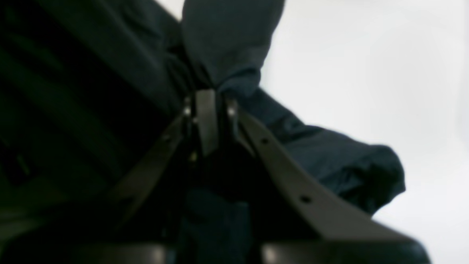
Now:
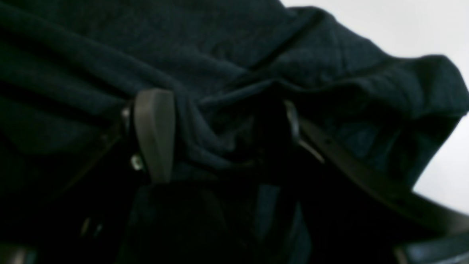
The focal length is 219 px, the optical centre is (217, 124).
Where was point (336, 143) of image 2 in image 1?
on the gripper
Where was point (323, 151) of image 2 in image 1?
on the gripper
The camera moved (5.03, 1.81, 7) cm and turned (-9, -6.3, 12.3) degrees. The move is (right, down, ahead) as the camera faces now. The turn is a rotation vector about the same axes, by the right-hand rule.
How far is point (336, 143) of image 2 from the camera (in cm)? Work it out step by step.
Same point in image 1: it moves with the camera, so can't triangulate
Depth by eye ≈ 7.3 cm
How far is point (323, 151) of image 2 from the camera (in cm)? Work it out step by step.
Same point in image 1: it moves with the camera, so can't triangulate
Depth by eye ≈ 6.9 cm
